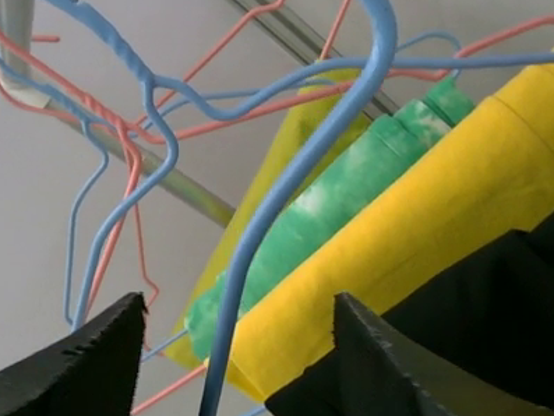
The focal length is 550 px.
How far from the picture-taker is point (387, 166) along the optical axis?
34.0 cm

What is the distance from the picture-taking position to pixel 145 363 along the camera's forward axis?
624 mm

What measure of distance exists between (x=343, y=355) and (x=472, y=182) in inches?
6.87

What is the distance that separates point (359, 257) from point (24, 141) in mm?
407

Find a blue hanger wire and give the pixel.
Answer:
(264, 224)

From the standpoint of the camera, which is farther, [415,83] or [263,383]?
[415,83]

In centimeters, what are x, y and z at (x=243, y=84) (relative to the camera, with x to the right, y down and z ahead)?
(-4.0, -14.3, 64.0)

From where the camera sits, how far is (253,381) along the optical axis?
12.22 inches

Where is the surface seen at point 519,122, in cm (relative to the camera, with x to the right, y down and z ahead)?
(11.9, -4.2, 27.5)

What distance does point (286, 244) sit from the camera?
0.35 m

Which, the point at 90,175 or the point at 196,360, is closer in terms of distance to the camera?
the point at 196,360

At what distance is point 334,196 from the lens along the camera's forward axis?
349 millimetres

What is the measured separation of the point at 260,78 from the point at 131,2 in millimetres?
165

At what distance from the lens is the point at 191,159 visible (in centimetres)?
62.4

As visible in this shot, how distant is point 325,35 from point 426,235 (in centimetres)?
40.0

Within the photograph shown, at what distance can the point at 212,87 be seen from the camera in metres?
0.63

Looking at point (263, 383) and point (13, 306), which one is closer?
point (263, 383)

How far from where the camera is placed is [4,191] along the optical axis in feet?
1.79
